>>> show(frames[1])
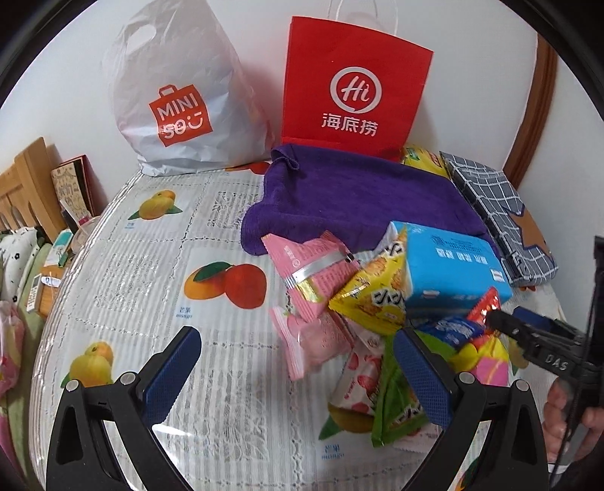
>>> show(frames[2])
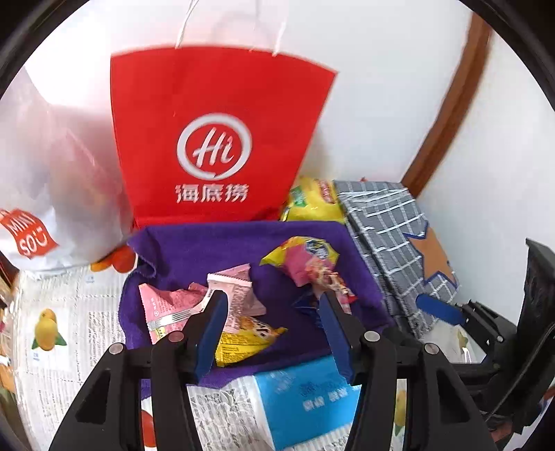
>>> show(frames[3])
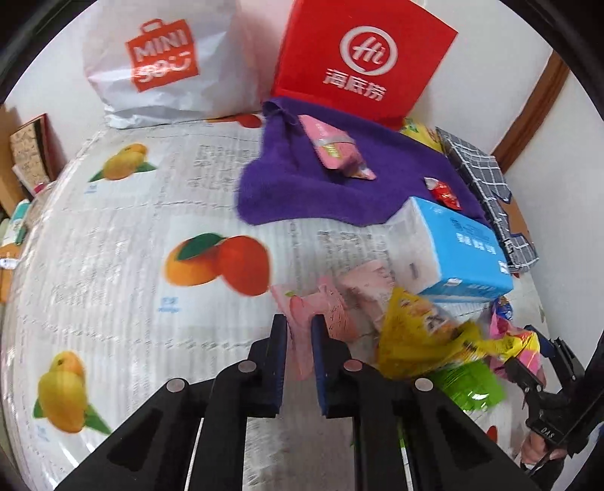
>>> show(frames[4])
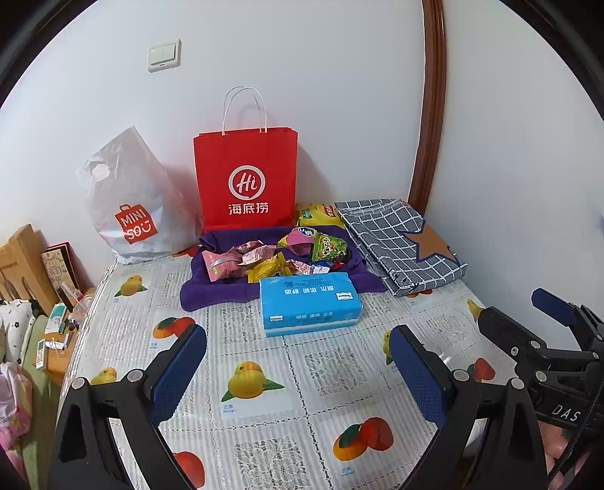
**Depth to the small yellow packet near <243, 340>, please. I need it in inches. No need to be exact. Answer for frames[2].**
8 in

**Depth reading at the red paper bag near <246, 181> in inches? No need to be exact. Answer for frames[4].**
20 in

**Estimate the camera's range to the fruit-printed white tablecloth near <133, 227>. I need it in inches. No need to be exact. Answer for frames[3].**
6 in

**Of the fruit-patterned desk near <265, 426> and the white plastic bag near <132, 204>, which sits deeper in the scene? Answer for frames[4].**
The white plastic bag

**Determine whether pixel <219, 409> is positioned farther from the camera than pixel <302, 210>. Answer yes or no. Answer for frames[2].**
No

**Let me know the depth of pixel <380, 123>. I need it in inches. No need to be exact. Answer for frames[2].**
15 in

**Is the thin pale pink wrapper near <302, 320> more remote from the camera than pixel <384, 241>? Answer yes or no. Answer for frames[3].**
No

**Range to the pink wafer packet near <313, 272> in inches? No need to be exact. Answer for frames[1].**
7 in

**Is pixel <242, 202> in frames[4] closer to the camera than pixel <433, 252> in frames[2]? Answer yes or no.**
No

